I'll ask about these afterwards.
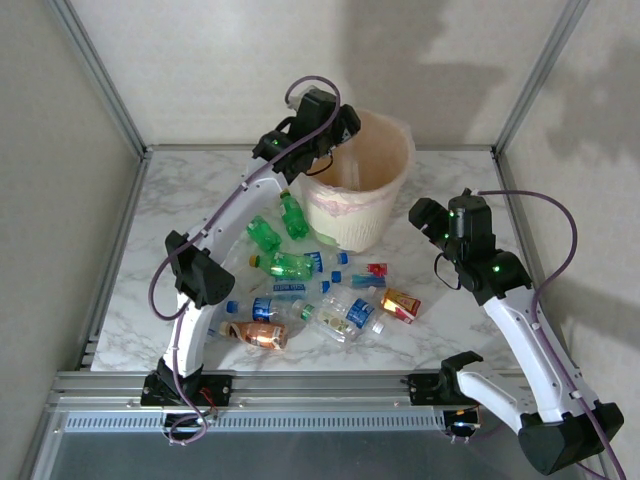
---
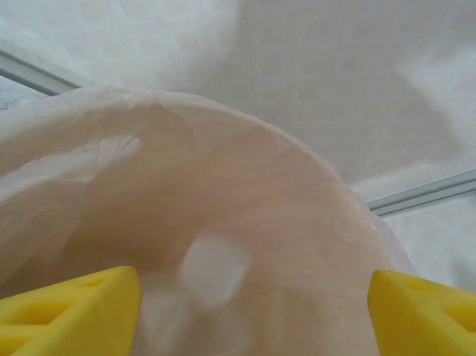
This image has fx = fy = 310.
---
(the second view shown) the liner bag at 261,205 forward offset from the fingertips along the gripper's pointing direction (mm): 121
